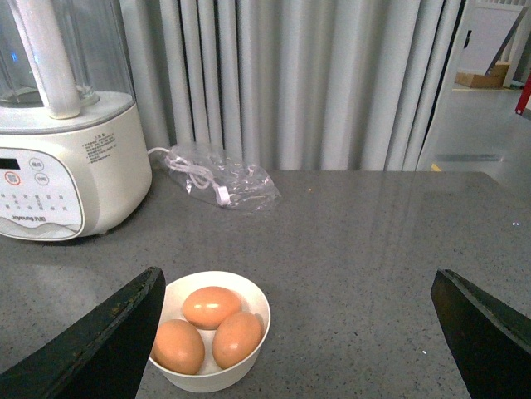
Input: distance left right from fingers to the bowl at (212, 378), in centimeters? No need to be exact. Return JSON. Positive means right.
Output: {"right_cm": -5}
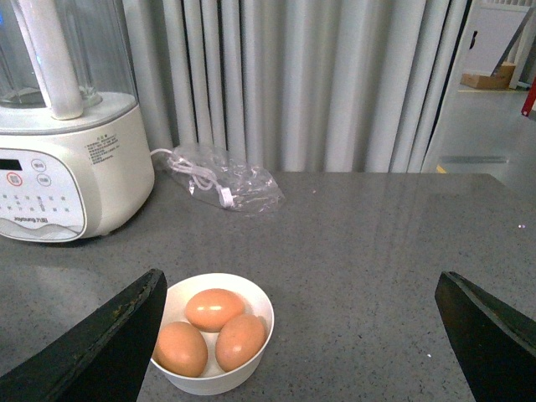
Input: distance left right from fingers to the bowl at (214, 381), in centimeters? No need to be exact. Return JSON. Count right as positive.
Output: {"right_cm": -5}
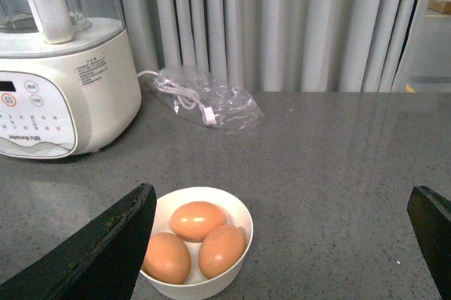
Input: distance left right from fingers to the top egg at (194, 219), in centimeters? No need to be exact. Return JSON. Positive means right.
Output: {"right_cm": -7}
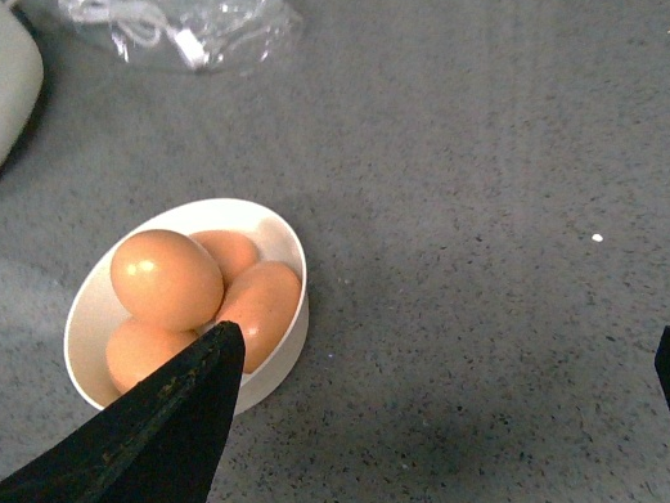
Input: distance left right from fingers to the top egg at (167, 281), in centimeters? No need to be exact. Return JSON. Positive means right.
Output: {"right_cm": -11}
